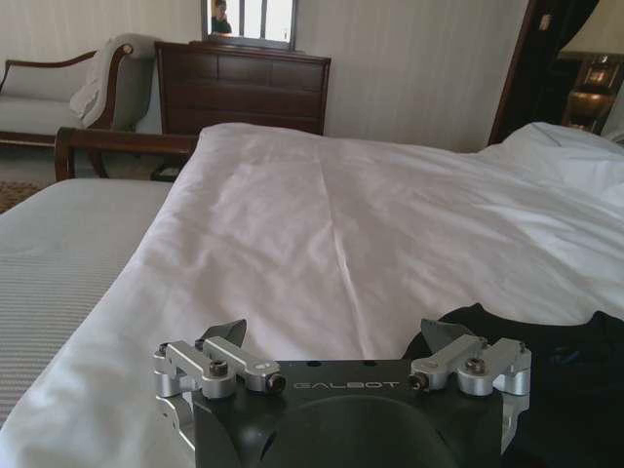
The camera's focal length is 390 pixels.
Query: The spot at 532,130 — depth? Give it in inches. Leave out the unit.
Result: 52.0
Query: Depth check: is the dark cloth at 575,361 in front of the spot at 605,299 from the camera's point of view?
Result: yep
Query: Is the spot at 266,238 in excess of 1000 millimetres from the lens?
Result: nope
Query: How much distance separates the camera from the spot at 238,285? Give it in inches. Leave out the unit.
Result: 18.7
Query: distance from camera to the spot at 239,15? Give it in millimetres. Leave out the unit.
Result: 2821
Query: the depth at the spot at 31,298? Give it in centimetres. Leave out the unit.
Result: 67.8
